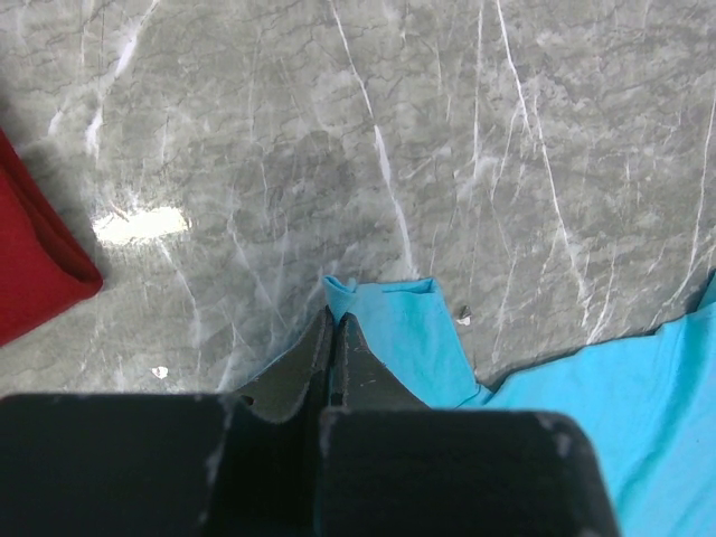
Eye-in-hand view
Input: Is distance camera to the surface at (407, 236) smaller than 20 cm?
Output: No
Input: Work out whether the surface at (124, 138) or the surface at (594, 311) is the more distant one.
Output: The surface at (594, 311)
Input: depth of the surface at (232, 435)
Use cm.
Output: 3.7 cm
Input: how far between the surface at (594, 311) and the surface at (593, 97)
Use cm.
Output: 14.4 cm
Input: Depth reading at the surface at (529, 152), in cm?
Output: 27.5 cm
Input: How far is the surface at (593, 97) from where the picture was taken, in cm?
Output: 28.4 cm
